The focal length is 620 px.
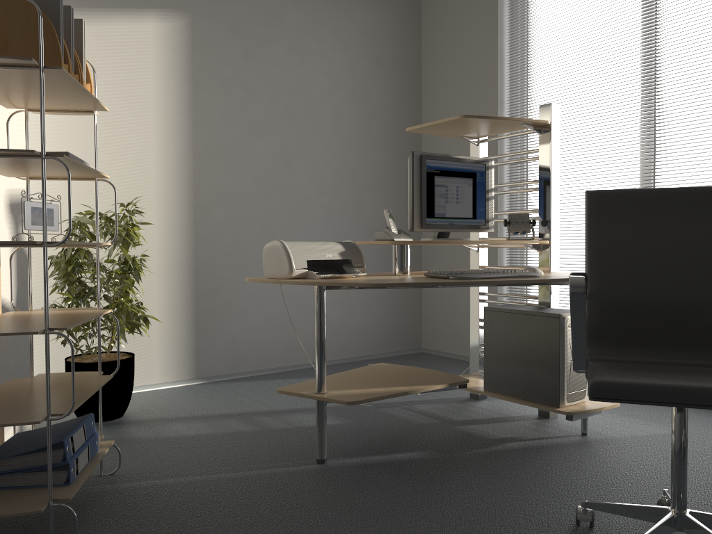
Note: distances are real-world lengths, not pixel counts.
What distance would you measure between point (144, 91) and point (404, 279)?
2.25 meters

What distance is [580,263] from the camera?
156 inches

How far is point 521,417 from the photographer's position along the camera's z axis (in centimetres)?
310

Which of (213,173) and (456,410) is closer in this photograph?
(456,410)

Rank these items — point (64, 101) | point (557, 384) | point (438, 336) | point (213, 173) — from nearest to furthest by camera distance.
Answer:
point (64, 101) < point (557, 384) < point (213, 173) < point (438, 336)

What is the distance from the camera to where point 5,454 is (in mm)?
1898

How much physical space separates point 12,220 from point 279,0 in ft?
8.39

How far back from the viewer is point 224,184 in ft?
13.2

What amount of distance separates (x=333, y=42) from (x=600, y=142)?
6.59 feet

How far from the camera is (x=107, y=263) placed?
3.60 metres

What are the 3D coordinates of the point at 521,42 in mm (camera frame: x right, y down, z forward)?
(1151, -1561, 4280)

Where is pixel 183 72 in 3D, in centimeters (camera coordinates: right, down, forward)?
(-107, -121, 385)

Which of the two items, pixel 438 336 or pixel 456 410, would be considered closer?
pixel 456 410

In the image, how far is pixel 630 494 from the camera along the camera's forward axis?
6.99ft

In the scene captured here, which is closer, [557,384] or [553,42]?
[557,384]

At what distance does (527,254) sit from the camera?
430 centimetres

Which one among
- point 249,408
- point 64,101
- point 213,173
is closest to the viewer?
point 64,101

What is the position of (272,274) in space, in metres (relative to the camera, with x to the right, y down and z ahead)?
(-0.34, 0.03, 2.54)

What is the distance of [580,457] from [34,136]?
3.17 meters

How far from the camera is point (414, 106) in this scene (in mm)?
4983

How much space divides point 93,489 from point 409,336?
10.3 feet

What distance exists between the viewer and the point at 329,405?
3.37 m

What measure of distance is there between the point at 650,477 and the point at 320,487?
1.22 metres
